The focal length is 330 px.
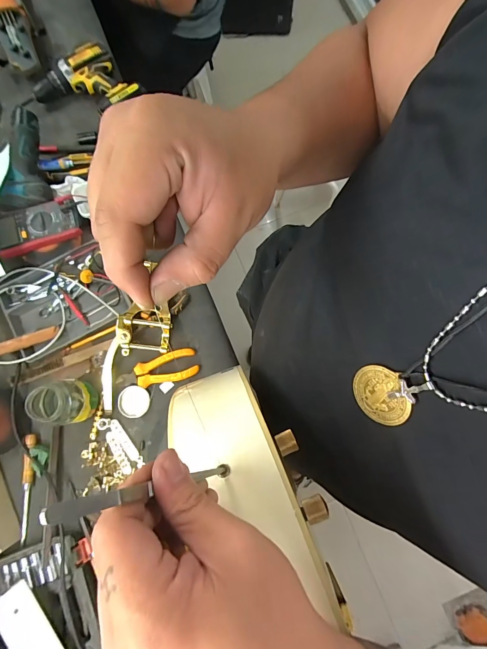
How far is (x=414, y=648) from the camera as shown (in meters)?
1.161

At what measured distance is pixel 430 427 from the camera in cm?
20.3

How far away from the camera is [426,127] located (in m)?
0.184

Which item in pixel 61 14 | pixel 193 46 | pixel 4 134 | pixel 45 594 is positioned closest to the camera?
pixel 45 594

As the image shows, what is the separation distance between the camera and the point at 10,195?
2.151 ft

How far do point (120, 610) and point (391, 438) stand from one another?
0.617 feet

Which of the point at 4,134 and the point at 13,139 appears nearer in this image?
the point at 13,139

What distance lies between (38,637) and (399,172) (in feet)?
2.509

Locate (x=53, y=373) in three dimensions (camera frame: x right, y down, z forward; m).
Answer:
(-0.364, 0.094, 0.626)

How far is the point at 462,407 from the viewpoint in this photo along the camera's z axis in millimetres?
182

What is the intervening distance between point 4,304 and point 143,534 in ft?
2.185

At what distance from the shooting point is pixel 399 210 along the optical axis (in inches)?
7.67

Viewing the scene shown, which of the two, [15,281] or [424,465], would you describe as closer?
[424,465]

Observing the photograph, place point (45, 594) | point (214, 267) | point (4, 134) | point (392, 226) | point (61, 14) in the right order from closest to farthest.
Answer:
point (214, 267) → point (392, 226) → point (45, 594) → point (4, 134) → point (61, 14)

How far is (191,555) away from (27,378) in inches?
23.86

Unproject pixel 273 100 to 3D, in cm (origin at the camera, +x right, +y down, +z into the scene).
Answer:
(2.0, -15.3, 22.3)

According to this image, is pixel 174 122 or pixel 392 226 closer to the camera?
pixel 174 122

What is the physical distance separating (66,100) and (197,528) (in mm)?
944

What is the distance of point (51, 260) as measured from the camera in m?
0.654

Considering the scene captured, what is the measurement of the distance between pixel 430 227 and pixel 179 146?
13.8 cm

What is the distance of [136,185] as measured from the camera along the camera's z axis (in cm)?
13.6

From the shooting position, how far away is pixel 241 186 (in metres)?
0.167

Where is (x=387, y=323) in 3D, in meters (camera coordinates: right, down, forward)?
(0.097, 0.000, 0.219)
